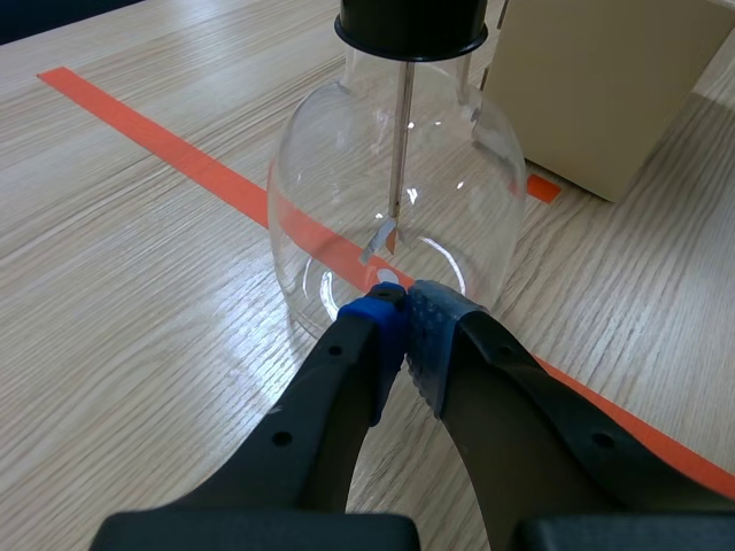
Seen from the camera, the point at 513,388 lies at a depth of 0.08 metres.
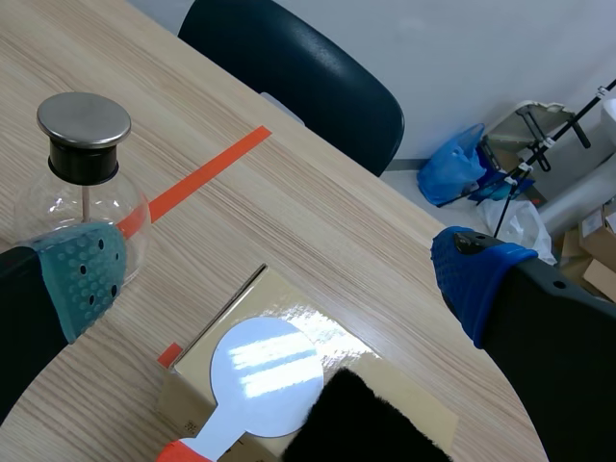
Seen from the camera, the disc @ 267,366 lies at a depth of 0.24 metres.
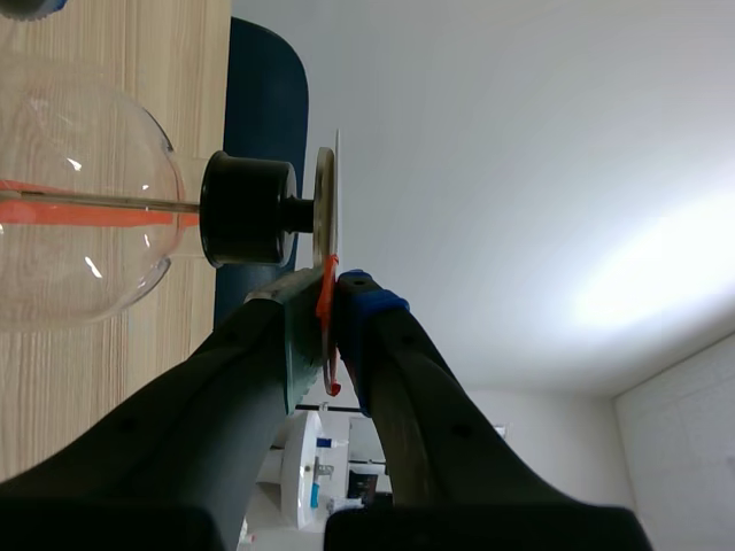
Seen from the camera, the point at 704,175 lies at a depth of 1.11 metres.
